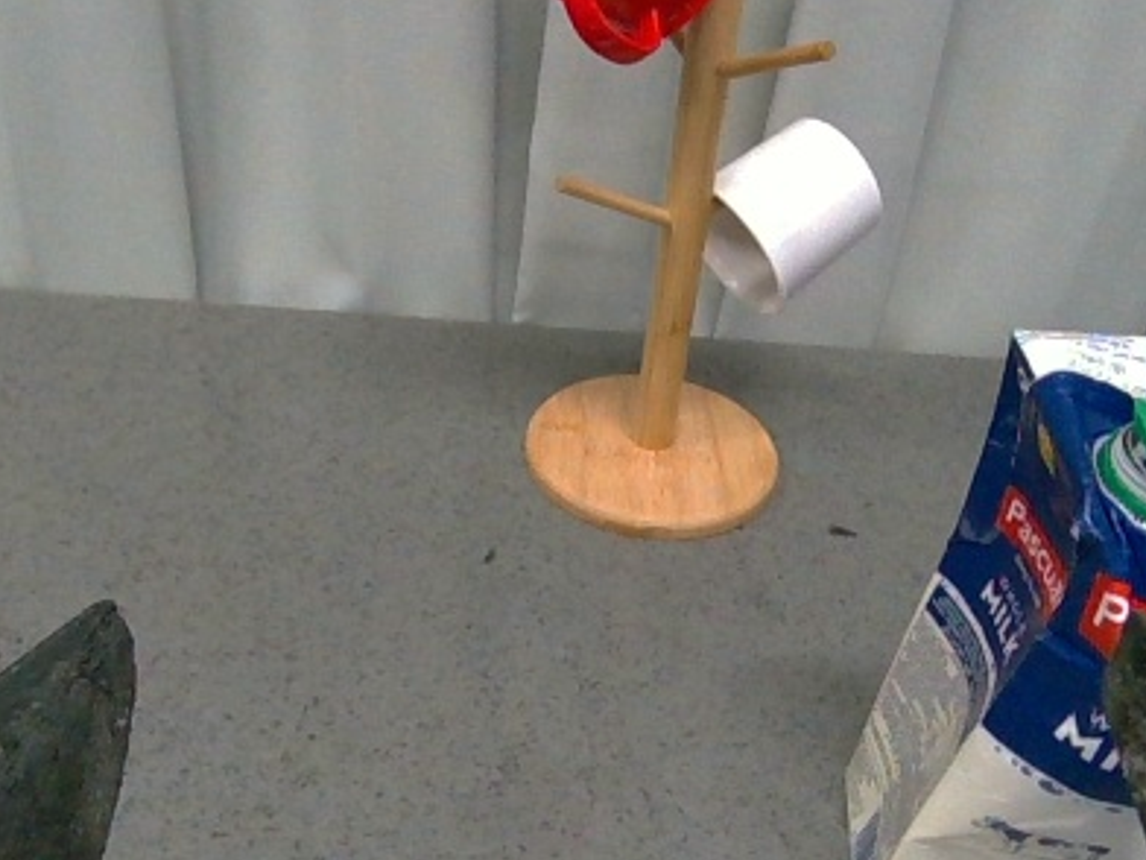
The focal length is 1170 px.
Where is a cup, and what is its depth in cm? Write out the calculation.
Position in the image: (799, 197)
Edges: (715, 269), (854, 149)
Span in the image = sqrt((854 - 715)^2 + (269 - 149)^2) = 184 px
True span ≈ 8.9 cm
Depth = focal length * true span / span in the image = 1170 * 8.9 / 184 = 56.6 cm
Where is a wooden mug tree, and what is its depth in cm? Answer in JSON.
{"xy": [650, 457], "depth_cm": 58.8}
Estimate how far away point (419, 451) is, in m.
0.600
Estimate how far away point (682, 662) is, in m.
0.486
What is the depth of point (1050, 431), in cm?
29.7
